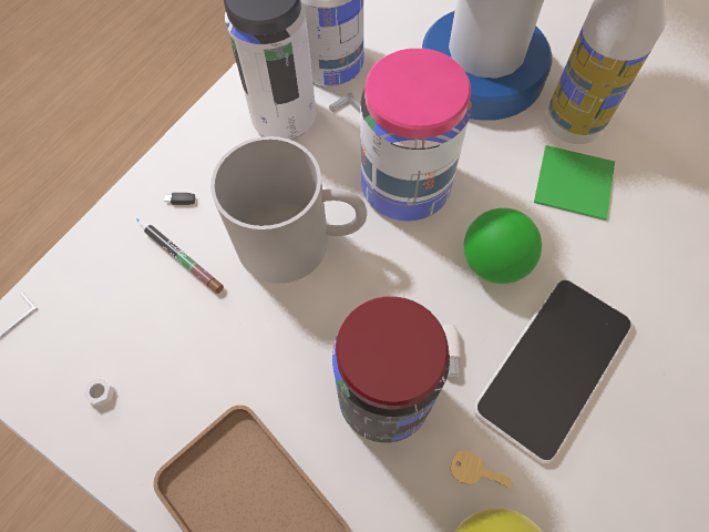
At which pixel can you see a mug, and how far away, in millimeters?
(273,196), 549 millimeters

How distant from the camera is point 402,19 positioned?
2.197 ft

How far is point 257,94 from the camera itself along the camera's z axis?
1.753 feet

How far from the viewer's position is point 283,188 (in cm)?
53.9

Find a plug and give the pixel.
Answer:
[181, 198]

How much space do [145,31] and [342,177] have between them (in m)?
1.511

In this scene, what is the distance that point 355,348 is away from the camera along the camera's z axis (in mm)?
360

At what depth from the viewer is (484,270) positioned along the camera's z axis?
0.488 metres

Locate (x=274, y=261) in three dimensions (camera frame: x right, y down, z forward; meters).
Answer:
(-0.068, -0.004, 0.486)

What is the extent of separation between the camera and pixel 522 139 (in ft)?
1.950

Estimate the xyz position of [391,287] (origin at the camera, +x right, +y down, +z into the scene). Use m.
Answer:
(0.034, 0.020, 0.525)

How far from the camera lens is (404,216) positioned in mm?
541

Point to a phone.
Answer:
(553,370)

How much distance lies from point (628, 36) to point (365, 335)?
332 mm

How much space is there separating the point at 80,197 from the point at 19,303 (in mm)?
1114

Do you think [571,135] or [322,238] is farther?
[571,135]

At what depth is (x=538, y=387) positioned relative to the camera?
476mm

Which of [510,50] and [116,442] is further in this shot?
[510,50]

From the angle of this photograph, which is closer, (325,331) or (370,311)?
(370,311)

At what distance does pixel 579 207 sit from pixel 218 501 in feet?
1.362

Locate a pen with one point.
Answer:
[182,257]
